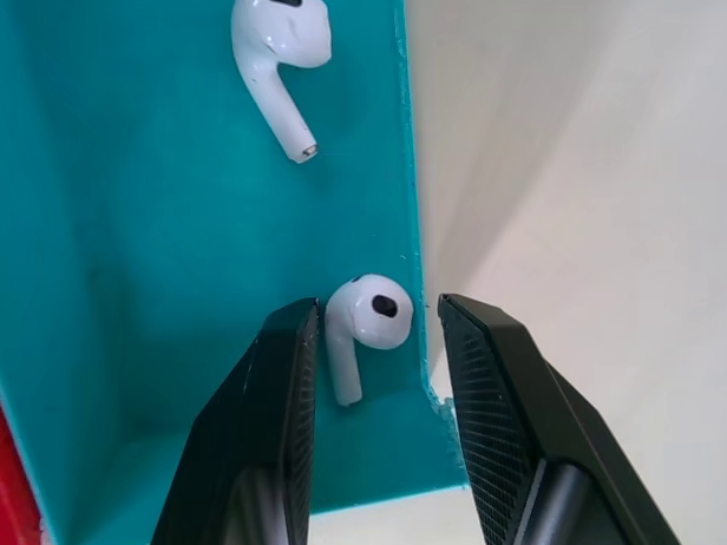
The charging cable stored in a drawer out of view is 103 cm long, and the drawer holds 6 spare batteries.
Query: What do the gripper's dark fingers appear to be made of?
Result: The gripper's dark fingers appear to be made of plastic or rubber.
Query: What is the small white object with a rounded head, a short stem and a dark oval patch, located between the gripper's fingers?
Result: A wireless earbud
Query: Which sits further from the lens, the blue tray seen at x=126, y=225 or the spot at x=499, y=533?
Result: blue tray seen at x=126, y=225
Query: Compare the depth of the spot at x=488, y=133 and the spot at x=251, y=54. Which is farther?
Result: spot at x=488, y=133
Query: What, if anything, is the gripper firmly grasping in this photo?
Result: Nothing; its fingers are open
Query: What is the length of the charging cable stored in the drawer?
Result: The charging cable is 103 cm long.
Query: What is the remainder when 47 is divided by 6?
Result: Five
